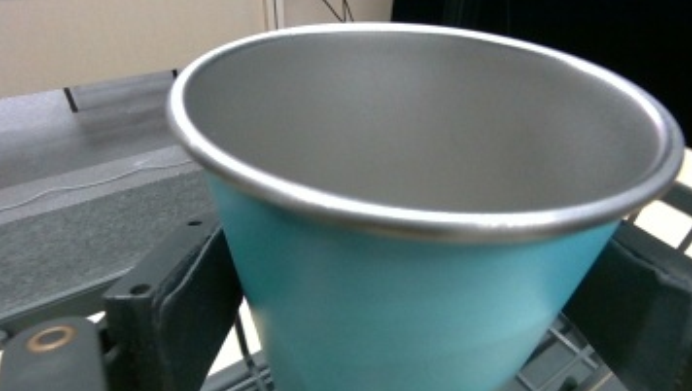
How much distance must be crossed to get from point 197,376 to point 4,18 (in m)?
1.475

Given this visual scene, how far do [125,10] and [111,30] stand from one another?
70 millimetres

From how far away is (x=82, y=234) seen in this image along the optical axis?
122.8 centimetres

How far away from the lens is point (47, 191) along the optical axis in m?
1.389

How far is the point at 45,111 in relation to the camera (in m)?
1.808

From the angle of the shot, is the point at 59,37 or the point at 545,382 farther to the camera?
the point at 59,37

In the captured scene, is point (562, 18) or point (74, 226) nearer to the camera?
point (562, 18)

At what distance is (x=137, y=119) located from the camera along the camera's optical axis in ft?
5.836

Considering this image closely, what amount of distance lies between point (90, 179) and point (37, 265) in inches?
15.60

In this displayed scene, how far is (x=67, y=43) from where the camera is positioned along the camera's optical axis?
4.076 ft

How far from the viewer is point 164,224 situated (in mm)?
1264

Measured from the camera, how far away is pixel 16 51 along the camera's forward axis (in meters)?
1.208

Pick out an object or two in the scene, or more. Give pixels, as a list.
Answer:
- teal metal cup (420,230)

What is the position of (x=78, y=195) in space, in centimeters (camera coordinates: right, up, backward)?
(-84.7, 0.0, -137.4)

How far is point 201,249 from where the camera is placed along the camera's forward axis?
0.080 metres

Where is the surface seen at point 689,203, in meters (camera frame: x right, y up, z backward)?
(0.126, -0.003, -0.148)

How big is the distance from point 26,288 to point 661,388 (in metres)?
1.323

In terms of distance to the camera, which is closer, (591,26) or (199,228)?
(199,228)
